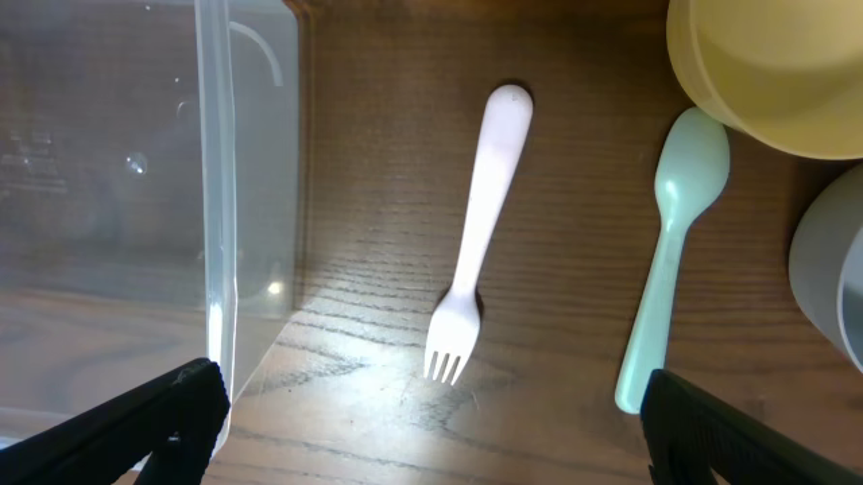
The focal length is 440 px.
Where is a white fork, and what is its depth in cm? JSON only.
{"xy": [453, 329], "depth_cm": 22.6}
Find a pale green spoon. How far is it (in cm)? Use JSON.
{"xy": [693, 159], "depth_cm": 20.1}
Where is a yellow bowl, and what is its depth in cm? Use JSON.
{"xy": [765, 54], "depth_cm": 19.5}
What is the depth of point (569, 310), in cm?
22.8
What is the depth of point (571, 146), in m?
0.209
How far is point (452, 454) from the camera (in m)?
0.254
